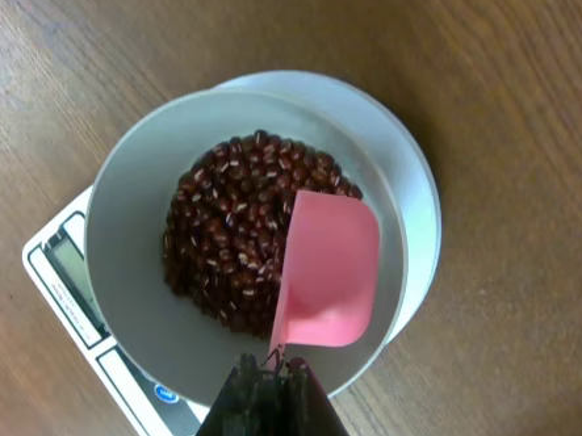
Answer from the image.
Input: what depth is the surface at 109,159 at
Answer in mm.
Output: 152 mm.
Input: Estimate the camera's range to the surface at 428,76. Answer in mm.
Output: 212 mm.
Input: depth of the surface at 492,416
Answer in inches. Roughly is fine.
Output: 9 in.
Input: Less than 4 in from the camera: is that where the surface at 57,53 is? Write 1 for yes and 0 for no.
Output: 0
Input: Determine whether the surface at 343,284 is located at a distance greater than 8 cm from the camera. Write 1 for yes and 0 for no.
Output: 1
